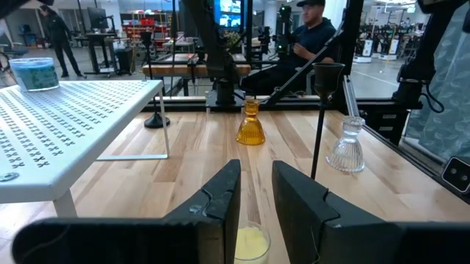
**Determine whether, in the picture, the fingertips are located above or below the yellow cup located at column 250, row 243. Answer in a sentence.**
In the picture, the fingertips are above the yellow cup located at column 250, row 243.

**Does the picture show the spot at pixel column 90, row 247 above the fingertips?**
No.

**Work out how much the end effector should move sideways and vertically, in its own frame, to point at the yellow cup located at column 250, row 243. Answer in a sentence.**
In the gripper's own frame, pointing the fingers straight at the yellow cup located at column 250, row 243 calls for a shift of 0.3 centimetres to the right and 13.3 centimetres down.

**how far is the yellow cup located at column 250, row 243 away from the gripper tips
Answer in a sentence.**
The yellow cup located at column 250, row 243 sits 16.3 centimetres from the gripper's fingertips.

